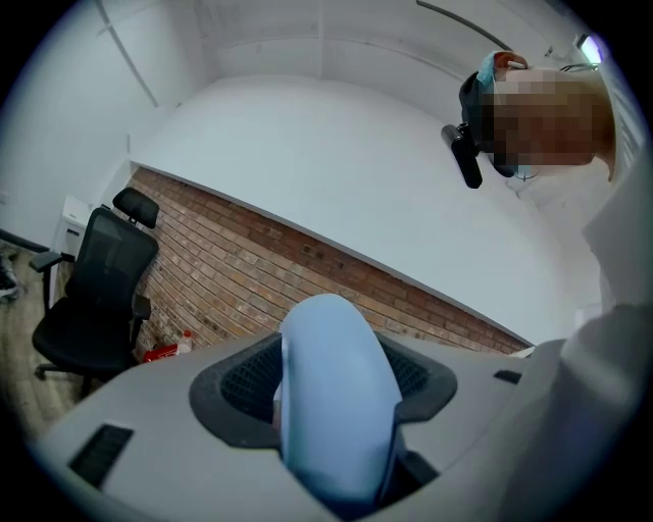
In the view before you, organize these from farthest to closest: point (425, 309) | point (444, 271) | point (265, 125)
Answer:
1. point (265, 125)
2. point (425, 309)
3. point (444, 271)

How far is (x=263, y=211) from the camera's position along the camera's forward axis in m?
0.731

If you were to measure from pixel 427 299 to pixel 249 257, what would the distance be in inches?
41.10

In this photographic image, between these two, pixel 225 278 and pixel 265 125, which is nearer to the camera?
pixel 225 278

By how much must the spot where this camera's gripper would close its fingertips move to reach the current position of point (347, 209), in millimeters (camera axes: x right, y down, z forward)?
(96, -299, 631)

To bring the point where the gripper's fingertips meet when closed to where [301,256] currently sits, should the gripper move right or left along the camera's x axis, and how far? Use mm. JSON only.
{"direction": "left", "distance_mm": 140}

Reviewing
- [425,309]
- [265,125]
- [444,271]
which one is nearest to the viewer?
[444,271]

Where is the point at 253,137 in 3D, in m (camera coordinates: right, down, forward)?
(-0.506, -0.849, 0.851)

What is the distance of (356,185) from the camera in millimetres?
786

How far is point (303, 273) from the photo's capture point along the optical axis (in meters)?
0.790

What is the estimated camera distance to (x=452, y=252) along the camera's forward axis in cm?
73.6

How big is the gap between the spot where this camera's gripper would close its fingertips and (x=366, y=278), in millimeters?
730

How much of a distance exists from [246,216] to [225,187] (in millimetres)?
208

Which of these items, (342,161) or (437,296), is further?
(342,161)

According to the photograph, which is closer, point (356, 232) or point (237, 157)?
point (356, 232)

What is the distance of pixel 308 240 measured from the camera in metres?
0.836

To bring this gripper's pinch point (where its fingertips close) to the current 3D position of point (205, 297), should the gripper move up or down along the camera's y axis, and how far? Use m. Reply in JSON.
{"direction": "down", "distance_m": 0.161}

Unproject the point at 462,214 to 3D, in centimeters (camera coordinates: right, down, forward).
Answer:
(90.8, -29.6, 81.3)

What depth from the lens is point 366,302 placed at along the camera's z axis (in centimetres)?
77.8

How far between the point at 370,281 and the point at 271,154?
0.952 m

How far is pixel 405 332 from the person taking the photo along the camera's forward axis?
2.458 ft

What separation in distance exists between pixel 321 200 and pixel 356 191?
0.197 m

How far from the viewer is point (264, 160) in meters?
0.794

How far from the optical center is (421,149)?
0.944 metres

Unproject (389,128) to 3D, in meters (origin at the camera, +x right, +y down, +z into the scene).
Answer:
(0.505, -1.048, 0.975)

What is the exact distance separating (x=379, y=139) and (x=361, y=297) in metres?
1.093

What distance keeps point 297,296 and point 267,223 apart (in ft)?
1.454
